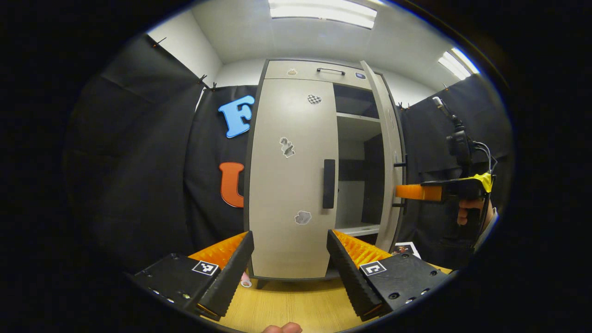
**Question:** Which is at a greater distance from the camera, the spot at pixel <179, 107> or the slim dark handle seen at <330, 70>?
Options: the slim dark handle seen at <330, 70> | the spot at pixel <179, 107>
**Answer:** the spot at pixel <179, 107>

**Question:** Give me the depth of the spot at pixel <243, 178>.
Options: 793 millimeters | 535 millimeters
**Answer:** 793 millimeters

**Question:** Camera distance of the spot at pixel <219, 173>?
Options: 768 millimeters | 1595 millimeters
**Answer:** 768 millimeters

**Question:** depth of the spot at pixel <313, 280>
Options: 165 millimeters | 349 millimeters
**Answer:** 349 millimeters

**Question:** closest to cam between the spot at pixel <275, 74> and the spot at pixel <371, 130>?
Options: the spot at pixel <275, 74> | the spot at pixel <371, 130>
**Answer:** the spot at pixel <275, 74>

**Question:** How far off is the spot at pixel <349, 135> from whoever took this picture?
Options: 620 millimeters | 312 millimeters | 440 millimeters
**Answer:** 620 millimeters

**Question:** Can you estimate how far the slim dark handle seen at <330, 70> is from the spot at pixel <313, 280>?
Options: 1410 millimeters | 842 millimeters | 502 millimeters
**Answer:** 842 millimeters

